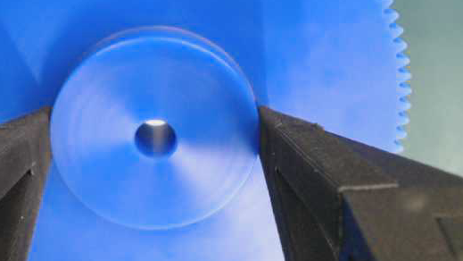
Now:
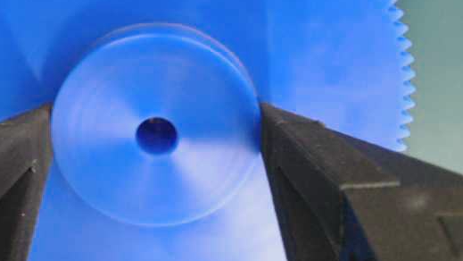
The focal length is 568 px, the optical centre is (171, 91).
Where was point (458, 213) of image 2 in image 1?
on the gripper
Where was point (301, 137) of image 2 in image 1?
on the gripper
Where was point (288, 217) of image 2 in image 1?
on the gripper
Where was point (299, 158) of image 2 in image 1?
on the gripper
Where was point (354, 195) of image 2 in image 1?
on the gripper
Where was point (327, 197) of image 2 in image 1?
on the gripper
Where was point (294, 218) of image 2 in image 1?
on the gripper
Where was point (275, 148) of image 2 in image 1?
on the gripper
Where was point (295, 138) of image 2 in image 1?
on the gripper
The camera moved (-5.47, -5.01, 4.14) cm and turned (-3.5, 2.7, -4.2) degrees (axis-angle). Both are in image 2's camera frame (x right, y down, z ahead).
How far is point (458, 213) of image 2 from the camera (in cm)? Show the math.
Match in image 1: it moves with the camera, so can't triangulate
Depth ~ 8.9 cm
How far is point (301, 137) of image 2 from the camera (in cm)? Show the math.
Match in image 1: it moves with the camera, so can't triangulate
Depth ~ 12.7 cm
